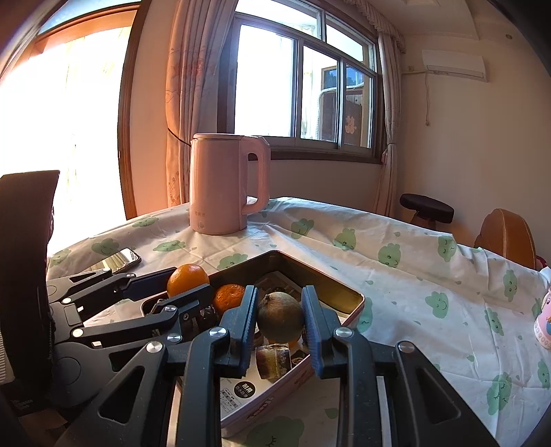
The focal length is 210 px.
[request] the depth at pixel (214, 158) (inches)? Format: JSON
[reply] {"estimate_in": 15.2}
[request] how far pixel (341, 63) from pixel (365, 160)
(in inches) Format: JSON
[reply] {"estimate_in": 39.9}
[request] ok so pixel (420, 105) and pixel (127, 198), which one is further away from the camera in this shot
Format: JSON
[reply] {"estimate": "pixel (420, 105)"}
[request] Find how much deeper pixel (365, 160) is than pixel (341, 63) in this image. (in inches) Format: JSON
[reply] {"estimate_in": 20.4}
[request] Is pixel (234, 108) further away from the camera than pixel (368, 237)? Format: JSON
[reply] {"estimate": true}
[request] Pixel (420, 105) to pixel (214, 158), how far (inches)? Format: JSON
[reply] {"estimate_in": 100.9}
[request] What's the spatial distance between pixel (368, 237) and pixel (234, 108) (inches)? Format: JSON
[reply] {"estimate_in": 43.1}
